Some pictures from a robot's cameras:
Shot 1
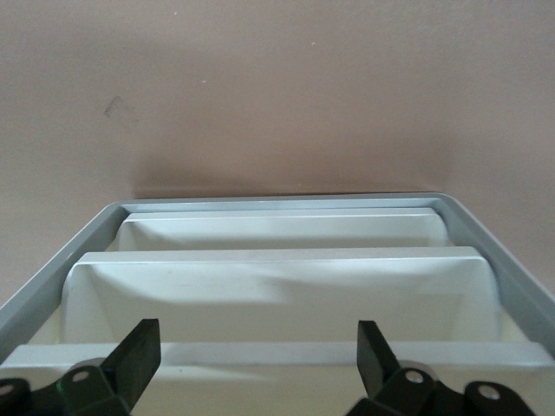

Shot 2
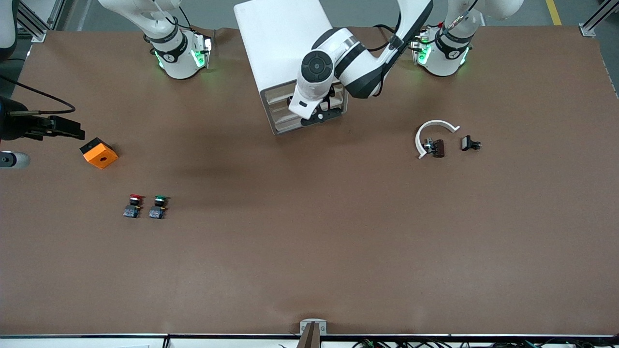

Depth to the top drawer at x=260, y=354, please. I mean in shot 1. approx. 15.0 cm
